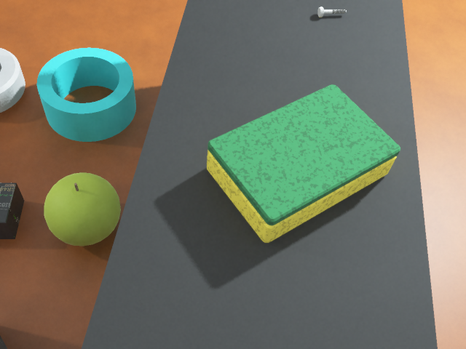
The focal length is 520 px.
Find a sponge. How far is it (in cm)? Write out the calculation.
Location: (299, 161)
Edge pixels: (229, 197), (368, 117)
Size in pixels = √((368 - 229)² + (197 - 117)²) = 160 px
Physical size ≈ 9.5 cm
Depth = focal length × physical size / size in pixels = 520 × 9.5 / 160 = 30.9 cm
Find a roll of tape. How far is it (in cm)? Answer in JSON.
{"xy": [82, 75], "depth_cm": 63.9}
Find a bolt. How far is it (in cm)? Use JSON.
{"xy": [323, 11], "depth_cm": 39.3}
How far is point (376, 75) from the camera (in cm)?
36.4
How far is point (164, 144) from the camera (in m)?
0.314
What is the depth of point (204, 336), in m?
0.247
